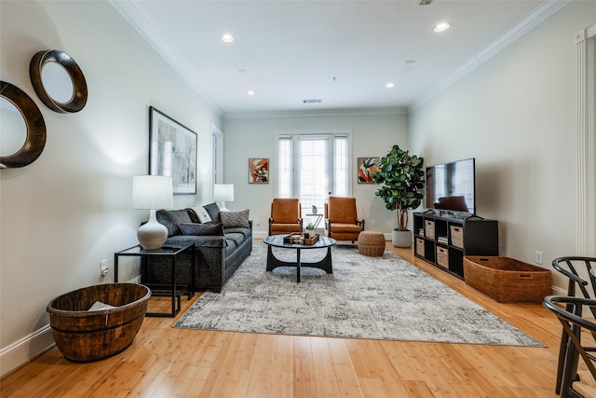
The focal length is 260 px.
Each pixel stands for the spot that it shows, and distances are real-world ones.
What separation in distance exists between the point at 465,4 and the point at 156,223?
149 inches

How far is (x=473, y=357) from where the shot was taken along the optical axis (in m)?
1.71

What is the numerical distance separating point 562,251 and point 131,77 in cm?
474

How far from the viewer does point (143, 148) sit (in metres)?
3.00

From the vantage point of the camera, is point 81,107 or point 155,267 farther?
point 155,267

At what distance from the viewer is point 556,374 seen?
1548 mm

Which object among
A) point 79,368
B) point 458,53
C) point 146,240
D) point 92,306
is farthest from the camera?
point 458,53

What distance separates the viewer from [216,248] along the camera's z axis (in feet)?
8.93

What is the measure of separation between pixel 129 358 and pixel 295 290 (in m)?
1.59

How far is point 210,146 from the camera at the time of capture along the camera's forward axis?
5.35m

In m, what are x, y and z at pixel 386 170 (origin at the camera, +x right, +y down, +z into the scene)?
(1.76, -0.58, 5.17)

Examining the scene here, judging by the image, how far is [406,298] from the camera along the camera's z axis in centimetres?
265

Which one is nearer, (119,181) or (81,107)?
(81,107)

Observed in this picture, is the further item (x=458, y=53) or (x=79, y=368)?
(x=458, y=53)

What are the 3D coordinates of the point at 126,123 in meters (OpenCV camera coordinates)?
(-1.78, -0.78, 2.67)

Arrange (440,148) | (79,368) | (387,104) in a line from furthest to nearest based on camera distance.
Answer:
1. (387,104)
2. (440,148)
3. (79,368)

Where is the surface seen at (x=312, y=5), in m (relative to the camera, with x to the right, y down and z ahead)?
(0.15, -1.95, 2.59)

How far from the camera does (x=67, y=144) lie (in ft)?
6.41

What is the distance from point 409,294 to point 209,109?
16.0ft

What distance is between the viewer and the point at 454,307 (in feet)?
8.04

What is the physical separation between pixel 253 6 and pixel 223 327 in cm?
301

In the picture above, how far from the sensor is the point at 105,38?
2367 millimetres

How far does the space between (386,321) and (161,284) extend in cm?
222
